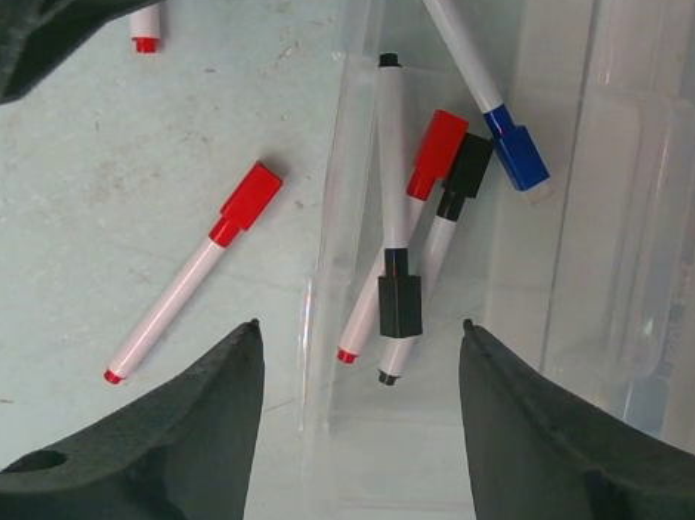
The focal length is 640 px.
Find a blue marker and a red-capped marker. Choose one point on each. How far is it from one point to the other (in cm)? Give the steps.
Blue marker: pixel (516, 148), depth ≈ 24.0 cm
Red-capped marker: pixel (250, 197), depth ≈ 24.1 cm
Offset across the image ≈ 10.2 cm
Depth offset = 24.1 − 24.0 = 0.1 cm
Straight-line distance = √(offset across the image² + depth offset²) = √(10.2² + 0.1²) = 10.2 cm
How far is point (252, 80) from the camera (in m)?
0.24
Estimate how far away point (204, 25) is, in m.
0.23
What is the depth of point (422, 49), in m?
0.25
